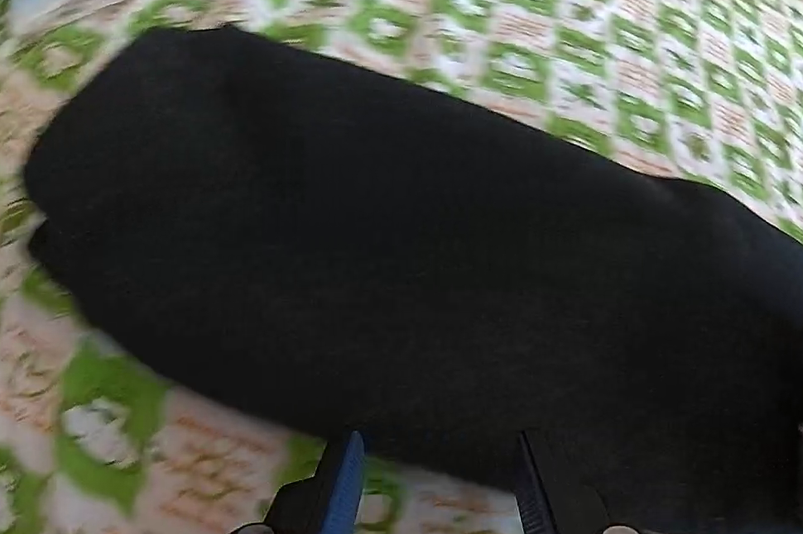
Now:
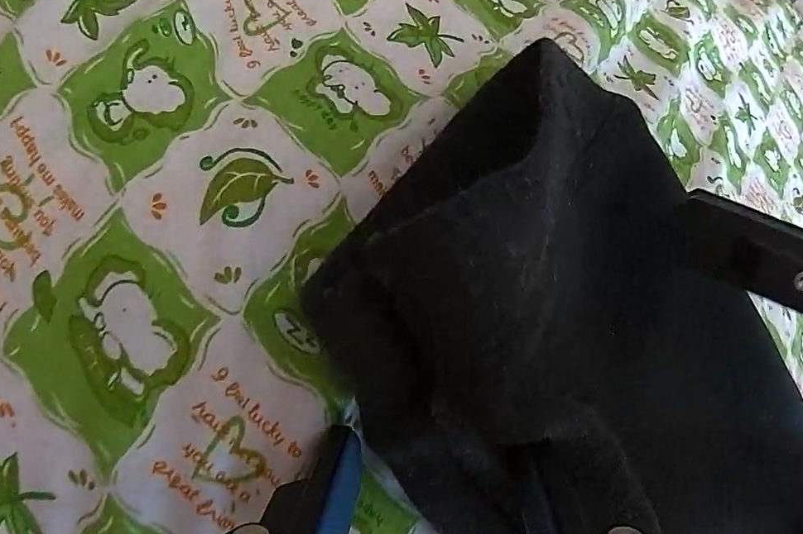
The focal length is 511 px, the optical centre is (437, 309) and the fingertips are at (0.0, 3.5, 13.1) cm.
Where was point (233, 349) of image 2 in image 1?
[18, 312]
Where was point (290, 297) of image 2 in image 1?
[45, 269]
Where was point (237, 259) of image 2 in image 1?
[10, 262]
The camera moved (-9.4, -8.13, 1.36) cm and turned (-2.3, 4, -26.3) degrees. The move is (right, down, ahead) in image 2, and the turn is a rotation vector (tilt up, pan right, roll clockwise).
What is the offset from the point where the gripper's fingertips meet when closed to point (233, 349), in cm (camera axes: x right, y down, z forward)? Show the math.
Same point in image 1: (18, 312)
Lens distortion: too large to triangulate
Estimated depth ≈ 11.1 cm
Right of the camera ≈ -4.7 cm
Down from the camera ≈ 0.9 cm
From the fingertips = (right, down, depth) - fingertips = (-4.7, 0.9, 11.1) - (0.0, 3.5, 13.1) = (-4.7, -2.6, -2.0) cm
Between the fingers? no
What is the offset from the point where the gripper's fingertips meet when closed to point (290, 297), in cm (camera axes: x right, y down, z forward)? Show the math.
Same point in image 1: (45, 269)
Lens distortion: too large to triangulate
Estimated depth ≈ 12.1 cm
Right of the camera = (x - centre x) · depth / focal length = (290 - 437) · 12.1 / 511 = -3.5 cm
Down from the camera = (y - centre y) · depth / focal length = (297 - 309) · 12.1 / 511 = -0.3 cm
From the fingertips = (right, down, depth) - fingertips = (-3.5, -0.3, 12.1) - (0.0, 3.5, 13.1) = (-3.5, -3.8, -1.0) cm
Between the fingers? no
